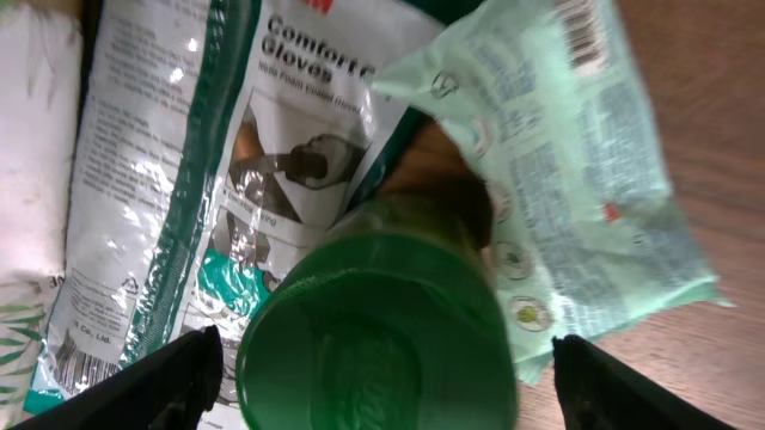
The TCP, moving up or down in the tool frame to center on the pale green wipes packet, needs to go 6.0 centimetres up.
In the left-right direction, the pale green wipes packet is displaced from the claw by 4.0 centimetres right.
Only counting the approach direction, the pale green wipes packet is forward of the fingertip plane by 4.2 centimetres.
